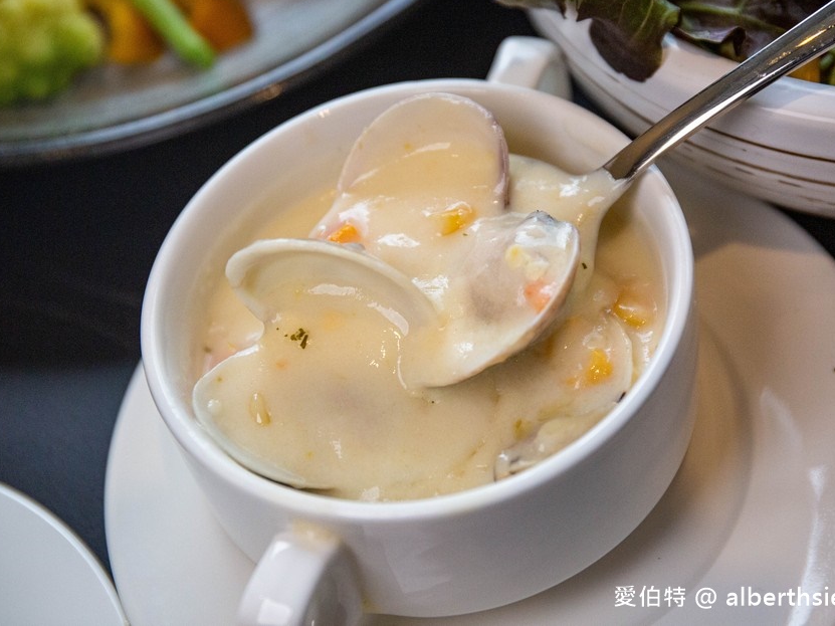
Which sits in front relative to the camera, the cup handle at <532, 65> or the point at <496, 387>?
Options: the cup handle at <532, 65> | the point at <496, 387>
the point at <496, 387>
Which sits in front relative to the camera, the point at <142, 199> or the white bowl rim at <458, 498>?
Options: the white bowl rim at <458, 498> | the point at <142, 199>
the white bowl rim at <458, 498>
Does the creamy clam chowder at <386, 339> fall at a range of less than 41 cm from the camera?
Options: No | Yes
Yes
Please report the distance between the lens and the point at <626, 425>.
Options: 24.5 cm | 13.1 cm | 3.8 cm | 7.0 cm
24.5 cm
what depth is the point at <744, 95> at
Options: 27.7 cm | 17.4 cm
27.7 cm
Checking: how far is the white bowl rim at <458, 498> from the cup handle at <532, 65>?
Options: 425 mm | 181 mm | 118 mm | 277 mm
118 mm
